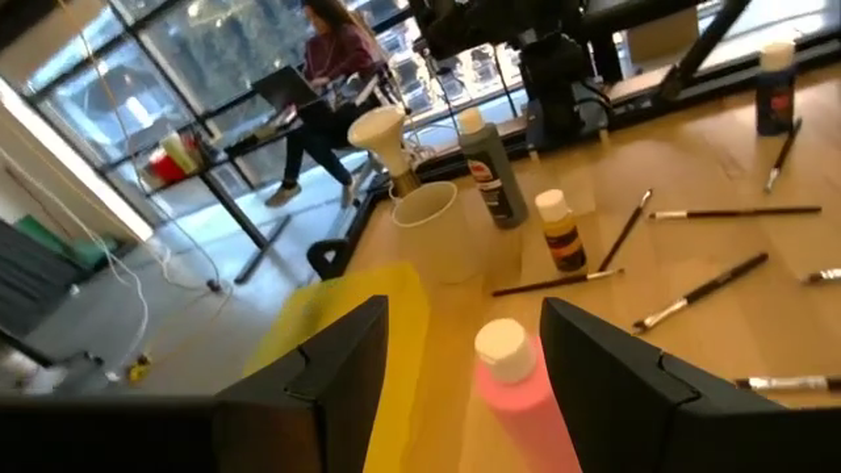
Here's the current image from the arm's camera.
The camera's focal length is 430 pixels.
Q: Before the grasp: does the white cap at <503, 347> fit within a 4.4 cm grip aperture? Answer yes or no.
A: Yes.
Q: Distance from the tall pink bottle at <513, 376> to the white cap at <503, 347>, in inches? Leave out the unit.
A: 0.7
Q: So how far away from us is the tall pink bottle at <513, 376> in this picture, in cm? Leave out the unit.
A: 22.3
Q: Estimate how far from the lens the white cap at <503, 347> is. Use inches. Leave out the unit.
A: 8.6
